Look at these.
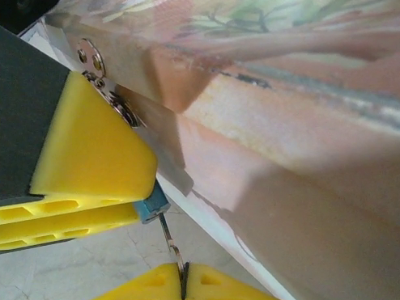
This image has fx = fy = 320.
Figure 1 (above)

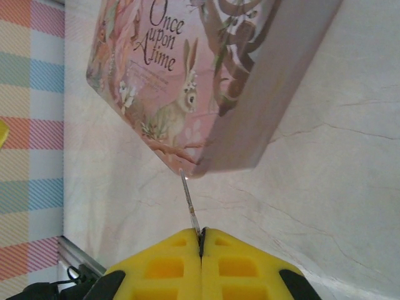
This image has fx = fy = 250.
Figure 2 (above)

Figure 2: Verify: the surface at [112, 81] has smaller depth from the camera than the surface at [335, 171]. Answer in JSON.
{"estimate": false}
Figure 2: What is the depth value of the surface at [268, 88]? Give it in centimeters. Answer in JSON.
{"estimate_cm": 17.8}
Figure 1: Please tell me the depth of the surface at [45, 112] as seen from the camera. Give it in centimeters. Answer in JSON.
{"estimate_cm": 7.6}
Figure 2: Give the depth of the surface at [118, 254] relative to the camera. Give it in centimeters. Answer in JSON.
{"estimate_cm": 44.4}
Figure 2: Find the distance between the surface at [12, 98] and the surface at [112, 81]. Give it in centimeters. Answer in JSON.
{"estimate_cm": 57.7}
